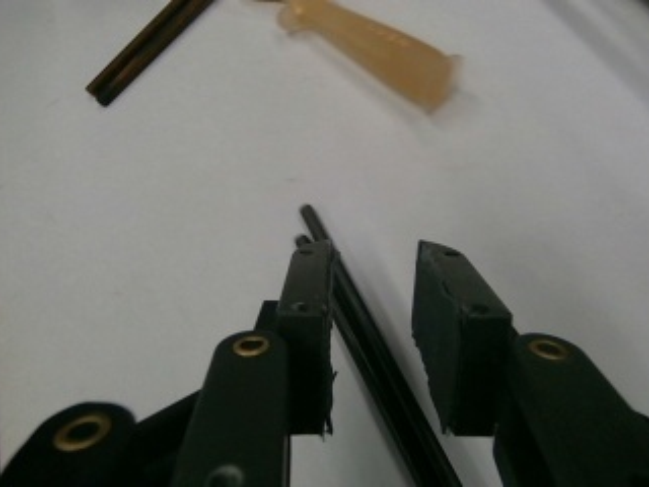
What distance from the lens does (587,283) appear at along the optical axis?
0.124 m

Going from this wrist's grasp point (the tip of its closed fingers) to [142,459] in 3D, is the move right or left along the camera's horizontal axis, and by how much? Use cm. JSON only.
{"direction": "left", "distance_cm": 3.5}

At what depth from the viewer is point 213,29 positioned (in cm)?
19.4

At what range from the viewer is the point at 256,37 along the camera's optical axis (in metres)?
0.188

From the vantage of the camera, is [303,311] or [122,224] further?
[122,224]

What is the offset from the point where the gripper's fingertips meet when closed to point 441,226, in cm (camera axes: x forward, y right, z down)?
(2.6, 2.6, -1.2)

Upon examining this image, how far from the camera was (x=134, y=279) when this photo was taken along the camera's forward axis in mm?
143

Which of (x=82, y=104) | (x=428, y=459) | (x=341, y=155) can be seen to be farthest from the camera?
(x=82, y=104)

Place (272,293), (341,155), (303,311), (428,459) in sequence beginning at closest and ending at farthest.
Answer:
(303,311) < (428,459) < (272,293) < (341,155)

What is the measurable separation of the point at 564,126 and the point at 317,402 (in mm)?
130

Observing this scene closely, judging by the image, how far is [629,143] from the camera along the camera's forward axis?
0.468 ft

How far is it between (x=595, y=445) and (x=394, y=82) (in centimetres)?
13.9

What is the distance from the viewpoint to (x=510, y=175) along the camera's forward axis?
0.469 ft

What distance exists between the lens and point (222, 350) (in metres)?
0.067

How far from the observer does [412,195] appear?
0.473ft

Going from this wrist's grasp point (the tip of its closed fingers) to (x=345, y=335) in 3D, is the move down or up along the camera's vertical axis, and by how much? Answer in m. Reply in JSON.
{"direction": "down", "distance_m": 0.020}

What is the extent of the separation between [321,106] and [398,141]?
0.033 m

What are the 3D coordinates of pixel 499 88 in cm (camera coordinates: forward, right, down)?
(15.9, 6.4, -5.7)

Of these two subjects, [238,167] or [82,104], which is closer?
[238,167]

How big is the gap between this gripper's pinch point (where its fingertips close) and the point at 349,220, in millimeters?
34

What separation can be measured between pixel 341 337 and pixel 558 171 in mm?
88

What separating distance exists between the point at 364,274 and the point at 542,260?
53 mm

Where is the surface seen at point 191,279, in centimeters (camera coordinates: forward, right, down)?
(14.0, -4.2, 1.1)

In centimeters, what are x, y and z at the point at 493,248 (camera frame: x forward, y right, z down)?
(13.2, 5.1, 0.2)

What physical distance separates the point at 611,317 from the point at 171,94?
0.173 metres

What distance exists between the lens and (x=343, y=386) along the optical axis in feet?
0.395
